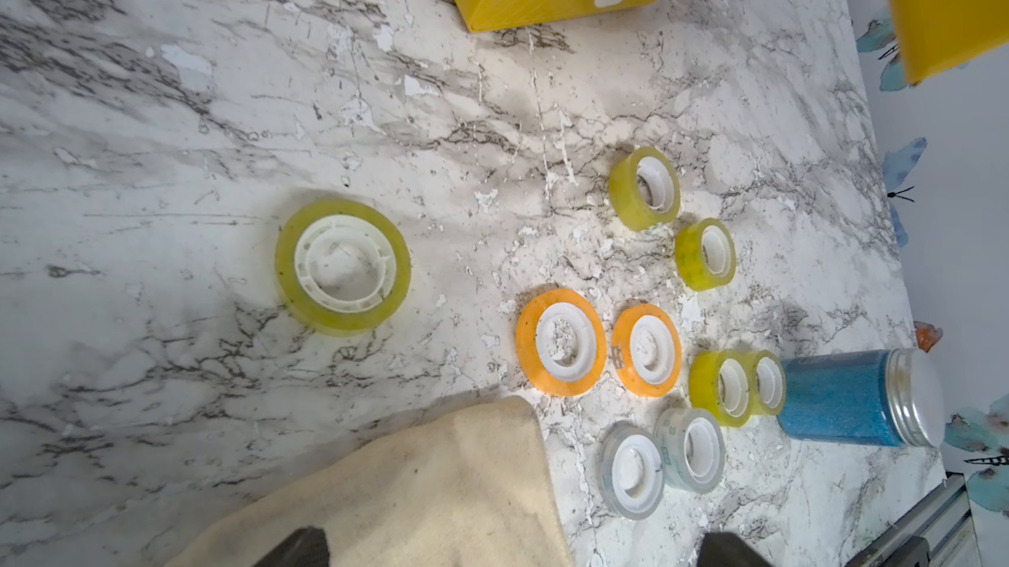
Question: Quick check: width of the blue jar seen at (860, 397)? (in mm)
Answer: I'd estimate 61 mm.

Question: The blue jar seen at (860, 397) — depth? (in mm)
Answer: Estimated at 271 mm.

